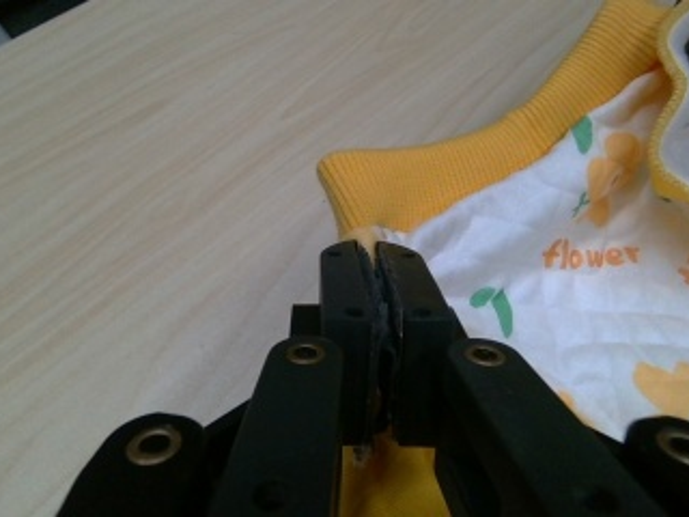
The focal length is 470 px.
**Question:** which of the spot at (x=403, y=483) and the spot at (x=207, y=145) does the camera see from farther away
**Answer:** The spot at (x=207, y=145)

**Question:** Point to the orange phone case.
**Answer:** The camera can't see the orange phone case from here.

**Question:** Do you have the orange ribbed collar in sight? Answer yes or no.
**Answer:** Yes

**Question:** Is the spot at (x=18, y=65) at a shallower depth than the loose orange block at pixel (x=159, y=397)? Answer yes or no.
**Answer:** This image doesn't seem to have a loose orange block in it.

